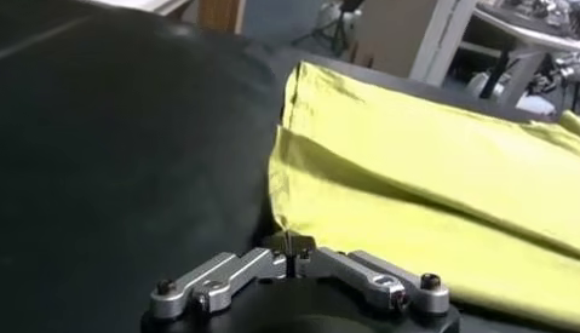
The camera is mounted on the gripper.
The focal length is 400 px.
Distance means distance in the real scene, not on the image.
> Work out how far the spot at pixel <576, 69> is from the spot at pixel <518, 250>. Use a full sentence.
The segment joining the spot at pixel <576, 69> and the spot at pixel <518, 250> has a length of 88.1 in.
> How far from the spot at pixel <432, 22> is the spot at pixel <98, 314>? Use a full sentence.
Taking depth into account, the spot at pixel <98, 314> and the spot at pixel <432, 22> are 46.4 in apart.
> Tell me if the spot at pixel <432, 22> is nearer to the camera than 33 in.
No
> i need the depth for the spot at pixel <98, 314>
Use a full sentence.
The z-distance from the camera to the spot at pixel <98, 314> is 7.3 in.
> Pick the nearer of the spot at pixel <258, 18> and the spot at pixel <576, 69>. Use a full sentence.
The spot at pixel <258, 18> and the spot at pixel <576, 69> differ in depth, and the closer of them is the spot at pixel <576, 69>.
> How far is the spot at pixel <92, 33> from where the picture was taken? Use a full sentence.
The spot at pixel <92, 33> is at a depth of 17.8 in.
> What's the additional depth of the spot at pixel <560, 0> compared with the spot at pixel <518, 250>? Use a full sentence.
The distance from the camera to the spot at pixel <560, 0> exceeds that to the spot at pixel <518, 250> by 82.0 in.
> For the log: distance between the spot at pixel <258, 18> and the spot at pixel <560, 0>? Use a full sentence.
The Euclidean distance from the spot at pixel <258, 18> to the spot at pixel <560, 0> measures 93.6 in.
